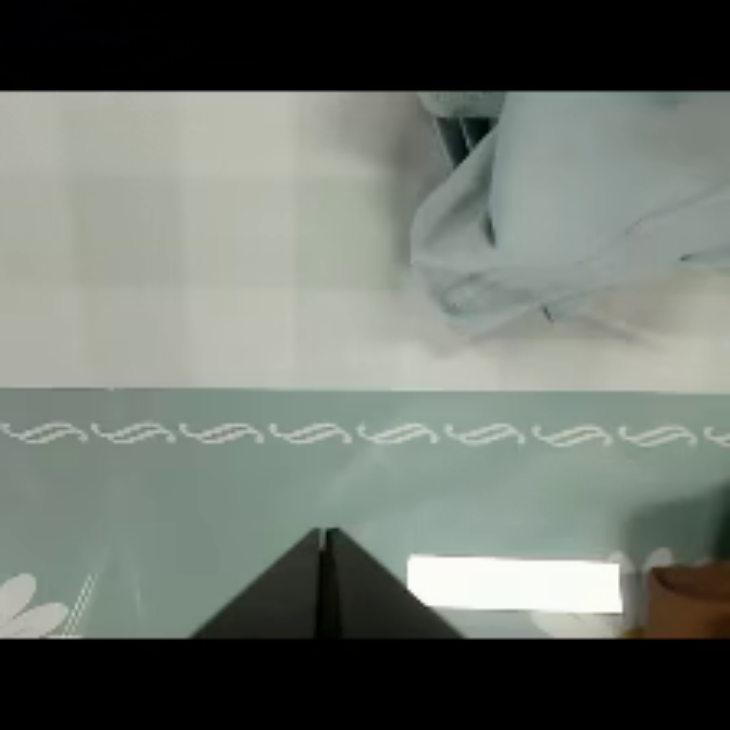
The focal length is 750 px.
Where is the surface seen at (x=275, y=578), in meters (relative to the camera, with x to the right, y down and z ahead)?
(-0.009, 0.037, 0.158)

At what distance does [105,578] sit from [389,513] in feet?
0.437

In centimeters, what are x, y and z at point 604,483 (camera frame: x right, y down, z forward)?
(12.6, 3.4, 32.7)

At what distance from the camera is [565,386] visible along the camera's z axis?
30.9 cm

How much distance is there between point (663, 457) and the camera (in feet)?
1.054

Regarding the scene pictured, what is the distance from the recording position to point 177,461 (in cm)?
31.9

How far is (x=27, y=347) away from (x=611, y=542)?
265mm

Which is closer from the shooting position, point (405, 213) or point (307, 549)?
point (307, 549)

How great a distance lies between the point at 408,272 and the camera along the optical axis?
0.288m

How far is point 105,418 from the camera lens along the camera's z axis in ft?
1.019

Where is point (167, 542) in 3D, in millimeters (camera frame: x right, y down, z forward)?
(-67, 62, 335)

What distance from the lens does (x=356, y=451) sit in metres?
0.317

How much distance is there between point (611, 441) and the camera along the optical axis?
0.318 m

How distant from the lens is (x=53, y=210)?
0.903 feet

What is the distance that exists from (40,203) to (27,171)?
0.039 ft

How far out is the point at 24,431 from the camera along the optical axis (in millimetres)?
311

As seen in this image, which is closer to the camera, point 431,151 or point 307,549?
point 307,549

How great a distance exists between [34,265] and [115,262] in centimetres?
3.1

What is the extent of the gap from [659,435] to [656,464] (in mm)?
14

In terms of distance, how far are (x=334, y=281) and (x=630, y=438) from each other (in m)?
0.144
